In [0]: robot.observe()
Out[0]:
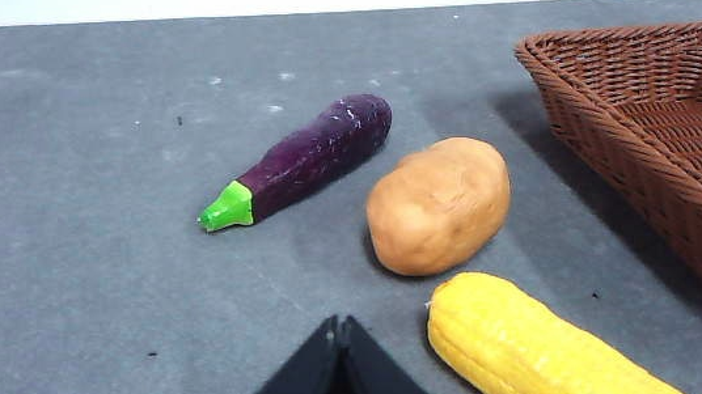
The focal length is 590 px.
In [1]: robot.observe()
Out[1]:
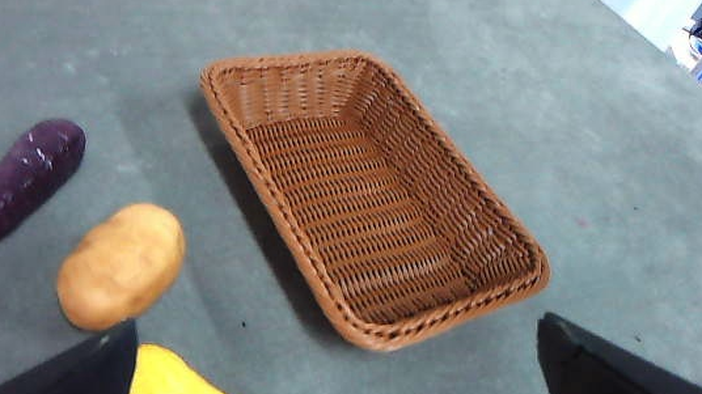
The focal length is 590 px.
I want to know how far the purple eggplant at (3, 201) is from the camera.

It's roughly 40.1cm from the lens.

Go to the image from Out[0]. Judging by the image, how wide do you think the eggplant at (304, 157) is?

Maybe 3.9cm.

